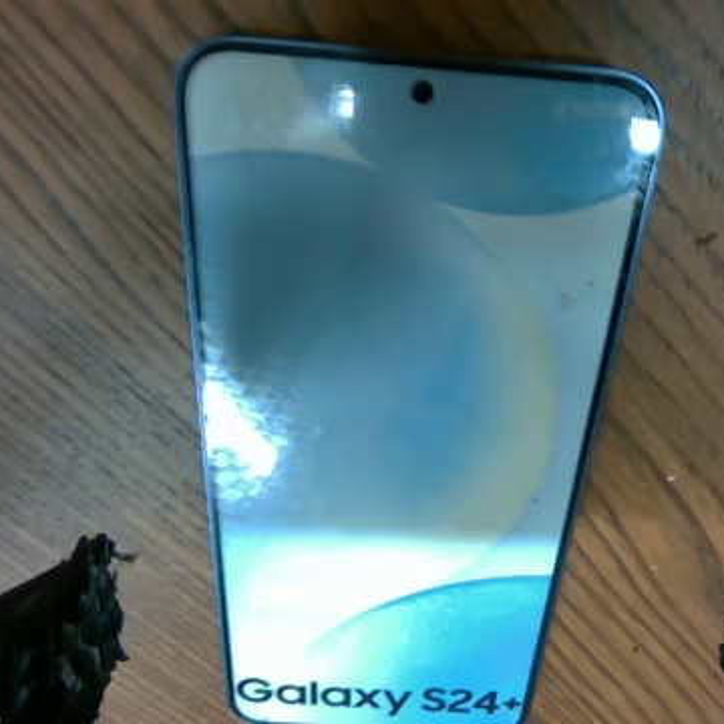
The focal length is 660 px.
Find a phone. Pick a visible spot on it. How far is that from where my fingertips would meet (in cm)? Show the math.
Where the fingertips would meet: at (427, 594), depth ≈ 9.5 cm
Phone: at (417, 192), depth ≈ 10.6 cm
Forward = object depth - fingertip depth = 10.6 - 9.5 = 1.1 cm
Right of the fingertips ≈ -0.2 cm
Down from the fingertips ≈ -6.2 cm
Straight-line distance = sqrt(forward^2 + right^2 + down^2) = sqrt(1.1^2 + (-0.2)^2 + (-6.2)^2) = 6.3 cm
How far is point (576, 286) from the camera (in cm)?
11.5
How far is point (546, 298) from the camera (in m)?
0.116
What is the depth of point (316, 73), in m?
0.098
